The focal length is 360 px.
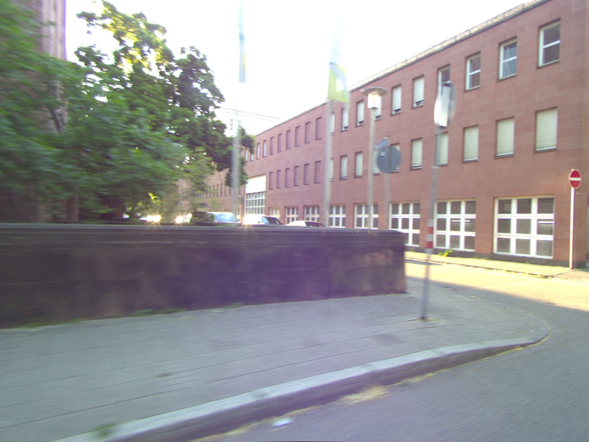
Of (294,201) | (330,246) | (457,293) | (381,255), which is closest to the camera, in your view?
(330,246)

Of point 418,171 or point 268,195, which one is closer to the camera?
point 418,171

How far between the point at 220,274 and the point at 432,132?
361 cm

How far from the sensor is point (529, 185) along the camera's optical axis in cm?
1333

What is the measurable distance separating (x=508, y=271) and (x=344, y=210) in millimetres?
12393

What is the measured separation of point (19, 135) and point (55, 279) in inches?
121

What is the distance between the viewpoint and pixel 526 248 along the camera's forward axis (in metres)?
13.6

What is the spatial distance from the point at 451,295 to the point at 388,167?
2.95 metres

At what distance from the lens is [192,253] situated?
205 inches

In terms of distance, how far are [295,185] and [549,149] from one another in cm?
1809

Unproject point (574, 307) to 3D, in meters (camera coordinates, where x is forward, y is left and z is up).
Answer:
(6.50, -5.14, -1.52)

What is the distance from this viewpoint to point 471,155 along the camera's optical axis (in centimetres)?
1558

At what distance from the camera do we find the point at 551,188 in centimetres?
1269

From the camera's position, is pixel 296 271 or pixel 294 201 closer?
pixel 296 271

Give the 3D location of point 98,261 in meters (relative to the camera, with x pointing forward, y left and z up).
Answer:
(4.63, 2.47, -0.49)

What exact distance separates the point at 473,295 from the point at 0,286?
8.00 meters

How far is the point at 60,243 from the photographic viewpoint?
14.6ft

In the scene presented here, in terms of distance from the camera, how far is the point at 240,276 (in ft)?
18.3

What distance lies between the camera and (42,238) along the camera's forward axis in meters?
4.36

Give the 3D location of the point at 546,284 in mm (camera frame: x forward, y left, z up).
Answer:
(8860, -6277, -1509)

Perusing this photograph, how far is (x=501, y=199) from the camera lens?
1447 centimetres

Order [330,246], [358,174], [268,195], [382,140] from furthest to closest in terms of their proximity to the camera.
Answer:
[268,195], [358,174], [382,140], [330,246]

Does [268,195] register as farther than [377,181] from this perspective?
Yes
